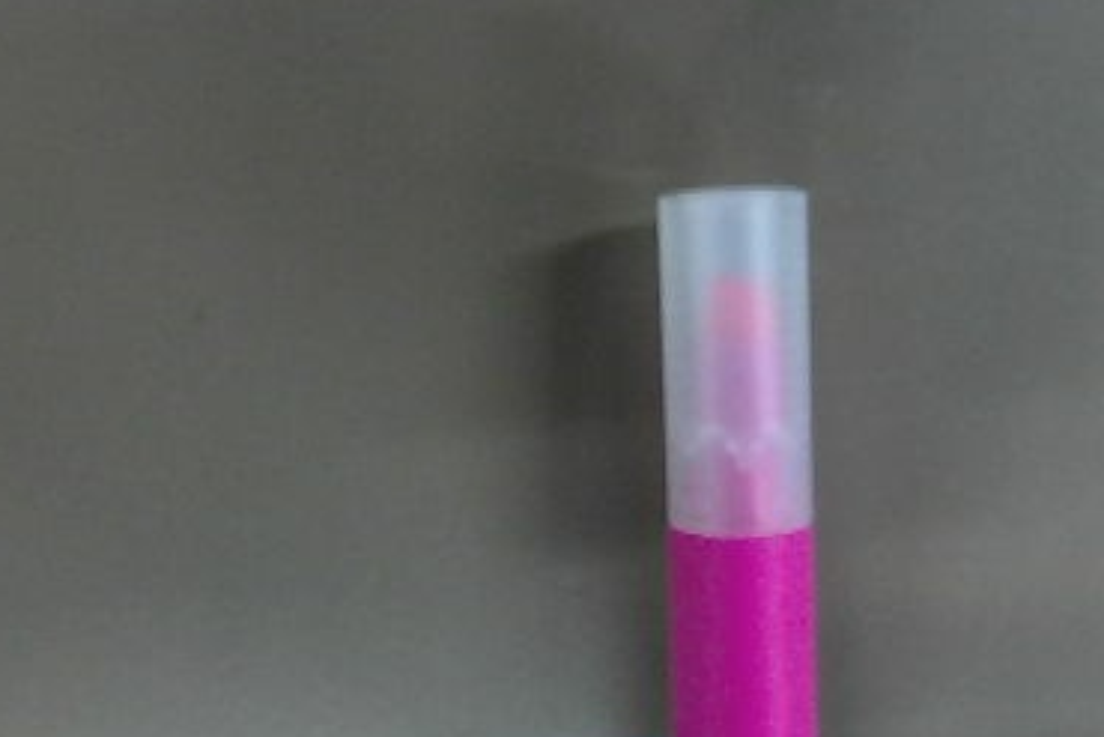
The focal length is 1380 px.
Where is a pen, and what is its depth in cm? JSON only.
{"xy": [732, 243], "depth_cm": 14.0}
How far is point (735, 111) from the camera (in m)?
0.157
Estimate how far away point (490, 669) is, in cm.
16.7
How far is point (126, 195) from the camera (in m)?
0.156
